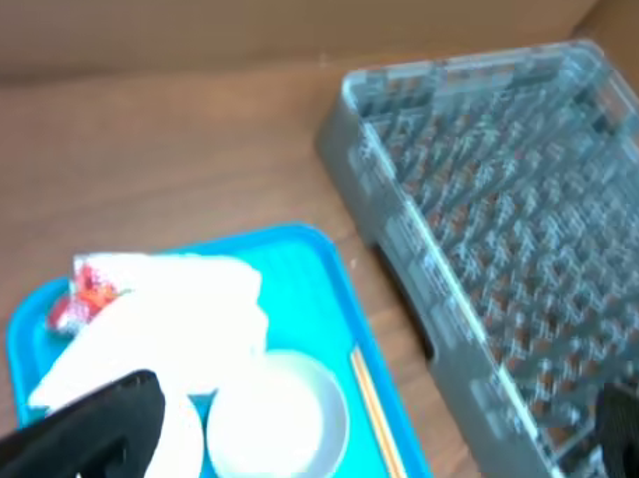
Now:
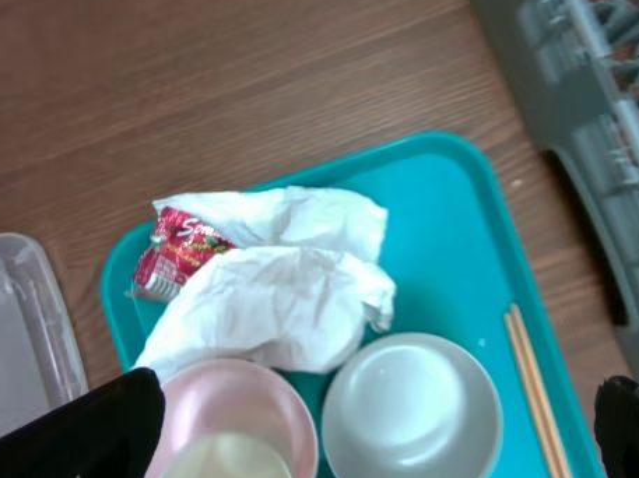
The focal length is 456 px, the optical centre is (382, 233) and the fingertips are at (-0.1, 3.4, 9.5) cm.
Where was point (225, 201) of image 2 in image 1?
[133, 260]
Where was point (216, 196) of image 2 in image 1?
[125, 256]
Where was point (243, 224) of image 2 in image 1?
[148, 278]
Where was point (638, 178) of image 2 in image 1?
[422, 246]
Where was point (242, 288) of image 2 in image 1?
[146, 321]
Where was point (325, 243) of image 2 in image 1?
[213, 292]
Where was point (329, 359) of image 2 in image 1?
[213, 381]
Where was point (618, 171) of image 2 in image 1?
[412, 244]
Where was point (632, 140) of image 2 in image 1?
[417, 223]
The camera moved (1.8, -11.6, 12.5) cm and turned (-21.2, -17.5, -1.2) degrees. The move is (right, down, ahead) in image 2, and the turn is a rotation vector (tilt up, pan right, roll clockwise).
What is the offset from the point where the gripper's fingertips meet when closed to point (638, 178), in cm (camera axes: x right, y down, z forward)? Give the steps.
Same point in image 1: (422, 246)
Lens distortion: small
Corrected for the turn = (422, 246) rotated by (21.2, 17.5, 1.2) degrees = (582, 66)
Shift in y = 66 − 178 = -112 px
Pixels from centre = 66 − 233 = -167 px
Depth = (focal length × move down − pixels from centre × move ahead) ÷ shift = (456 × (-11.6) − (-167) × 12.5) ÷ (-112) = (-5289.6 − (-2087.5)) ÷ (-112) = -3202.1 ÷ (-112) = 28.6 cm
Right of the camera ≈ 16.2 cm
Down from the camera ≈ -3.5 cm
From the fingertips = (right, down, depth) − fingertips = (16.2, -3.5, 28.6) − (-0.1, 3.4, 9.5) = (16.3, -6.9, 19.1) cm
Would closing now pinch that exact spot? no
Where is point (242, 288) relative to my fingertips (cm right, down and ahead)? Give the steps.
Same point in image 1: (146, 321)
Lens distortion: small
Corrected for the turn = (146, 321) rotated by (21.2, 17.5, 1.2) degrees = (304, 146)
Shift in y = 146 − 288 = -142 px
Pixels from centre = 146 − 233 = -87 px
Depth = (focal length × move down − pixels from centre × move ahead) ÷ shift = (456 × (-11.6) − (-87) × 12.5) ÷ (-142) = (-5289.6 − (-1087.5)) ÷ (-142) = -4202.1 ÷ (-142) = 29.6 cm
Right of the camera = (x − centre x) × depth ÷ focal length = (242 − 382) × 29.6 ÷ 456 = -9.1 cm
Down from the camera = (y − centre y) × depth ÷ focal length = (288 − 233) × 29.6 ÷ 456 = 3.6 cm
From the fingertips = (right, down, depth) − fingertips = (-9.1, 3.6, 29.6) − (-0.1, 3.4, 9.5) = (-9.0, 0.2, 20.1) cm
Would closing now pinch that exact spot? no
